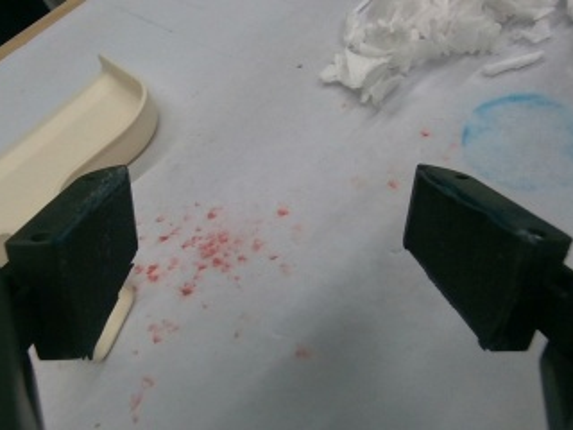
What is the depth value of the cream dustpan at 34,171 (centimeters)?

about 22.2 centimeters

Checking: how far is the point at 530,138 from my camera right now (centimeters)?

about 15.8 centimeters

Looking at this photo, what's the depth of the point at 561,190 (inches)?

about 5.7 inches

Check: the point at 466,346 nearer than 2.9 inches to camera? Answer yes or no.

no

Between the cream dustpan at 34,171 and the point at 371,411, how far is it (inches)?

about 8.8 inches

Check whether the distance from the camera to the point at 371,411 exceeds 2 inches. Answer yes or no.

yes

